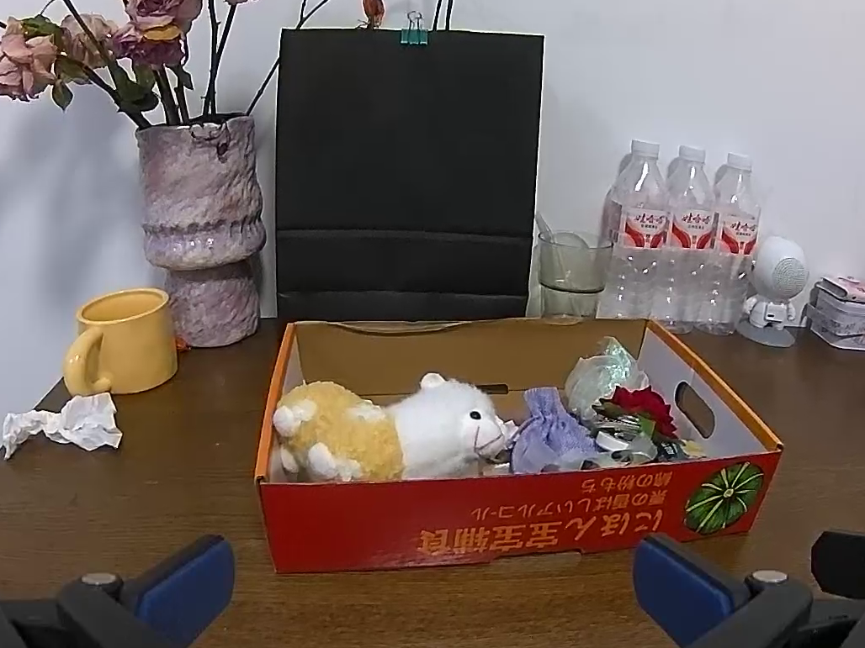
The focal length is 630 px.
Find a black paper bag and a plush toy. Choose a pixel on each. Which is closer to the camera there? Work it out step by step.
Black paper bag: at (403, 150), depth ≈ 56.7 cm
Plush toy: at (440, 431), depth ≈ 35.6 cm
Compare the depths: 35.6 < 56.7
Answer: plush toy
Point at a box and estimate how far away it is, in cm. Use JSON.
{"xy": [417, 522], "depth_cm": 34.7}
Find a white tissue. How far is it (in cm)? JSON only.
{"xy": [85, 424], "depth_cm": 47.3}
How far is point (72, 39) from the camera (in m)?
0.477
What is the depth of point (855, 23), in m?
0.587
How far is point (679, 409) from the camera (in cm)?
50.2
